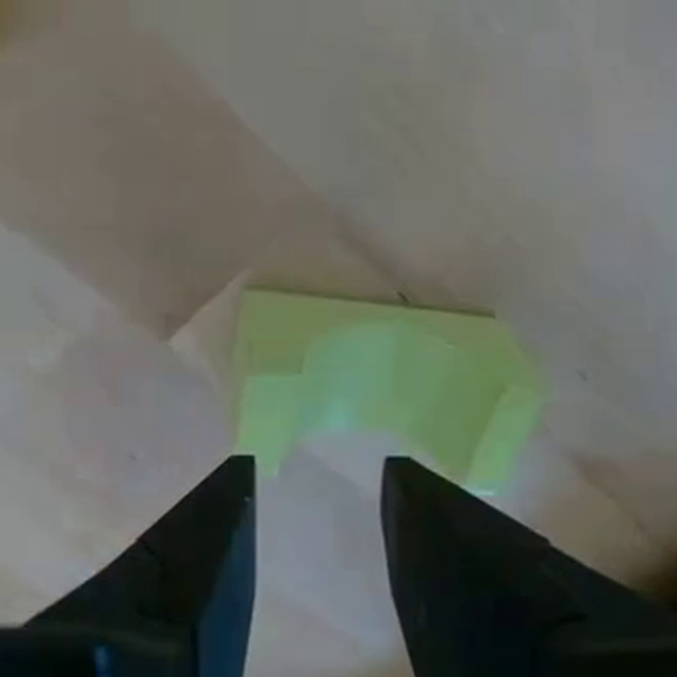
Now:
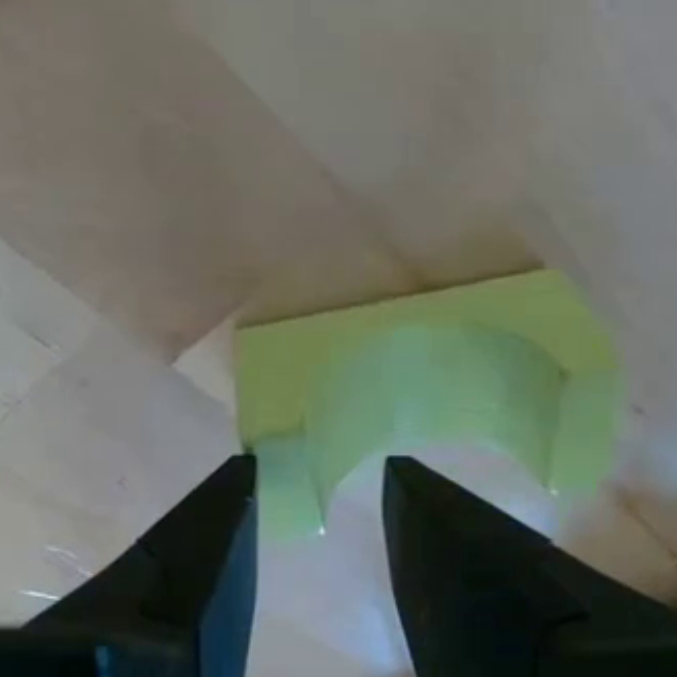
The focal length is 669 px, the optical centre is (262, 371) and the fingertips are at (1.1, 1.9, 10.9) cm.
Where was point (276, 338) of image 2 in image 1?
[270, 306]
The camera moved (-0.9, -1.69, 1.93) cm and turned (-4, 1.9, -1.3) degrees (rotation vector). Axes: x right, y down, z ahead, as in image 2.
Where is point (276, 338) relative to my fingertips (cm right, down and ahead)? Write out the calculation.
In image 1: (270, 306)
Lens distortion: small
Corrected for the turn = (270, 306) rotated by (4, -1.9, 1.3) degrees = (250, 258)
Shift in y = 258 - 338 = -80 px
Pixels from centre = 258 - 371 = -113 px
Depth = (focal length * move down - pixels from centre * move ahead) / shift = (669 * (-1.69) - (-113) * 1.93) / (-80) = (-1130.61 - (-218.09)) / (-80) = -912.52 / (-80) = 11.4 cm
Right of the camera = (x - centre x) * depth / focal length = (276 - 262) * 11.4 / 669 = 0.2 cm
Down from the camera = (y - centre y) * depth / focal length = (338 - 371) * 11.4 / 669 = -0.6 cm
From the fingertips = (right, down, depth) - fingertips = (0.2, -0.6, 11.4) - (1.1, 1.9, 10.9) = (-0.9, -2.5, 0.5) cm
Between the fingers? no
